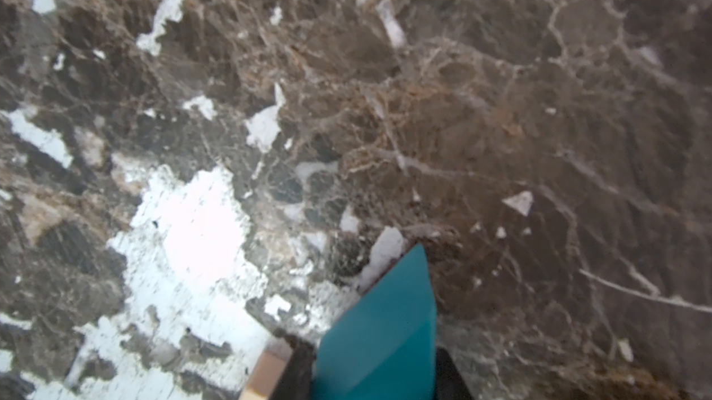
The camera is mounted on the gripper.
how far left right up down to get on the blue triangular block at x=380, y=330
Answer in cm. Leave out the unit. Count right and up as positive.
0.3, 1.3

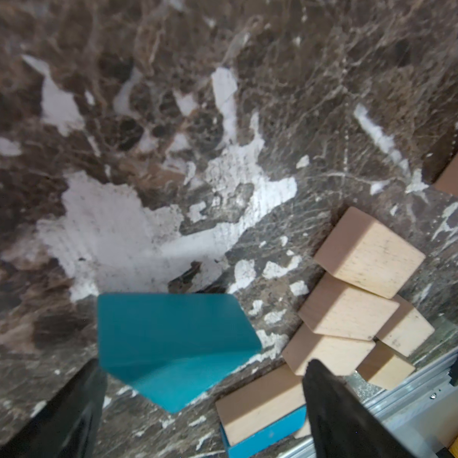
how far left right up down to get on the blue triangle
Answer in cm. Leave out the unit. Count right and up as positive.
-1.0, 1.9

